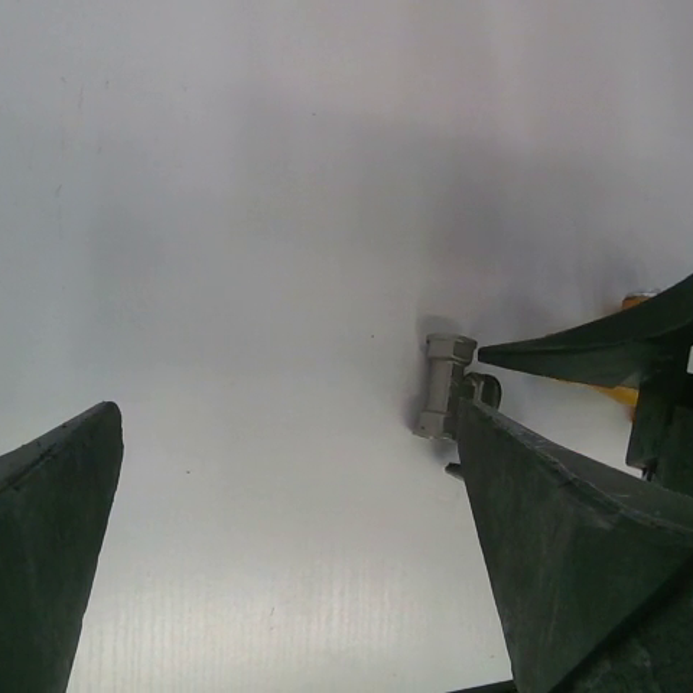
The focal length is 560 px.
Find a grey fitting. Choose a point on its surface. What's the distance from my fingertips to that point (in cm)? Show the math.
Where the fingertips would meet: at (289, 417), depth ≈ 14.9 cm
Grey fitting: at (448, 352), depth ≈ 28.1 cm
Ahead = object depth - fingertip depth = 28.1 - 14.9 = 13.2 cm
Right of the fingertips ≈ 7.8 cm
Down from the fingertips ≈ -1.6 cm
Distance = sqrt(ahead^2 + right^2 + down^2) = sqrt(13.2^2 + 7.8^2 + (-1.6)^2) = 15.4 cm
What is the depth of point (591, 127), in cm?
36.1
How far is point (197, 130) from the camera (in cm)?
26.5
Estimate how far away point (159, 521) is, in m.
0.243
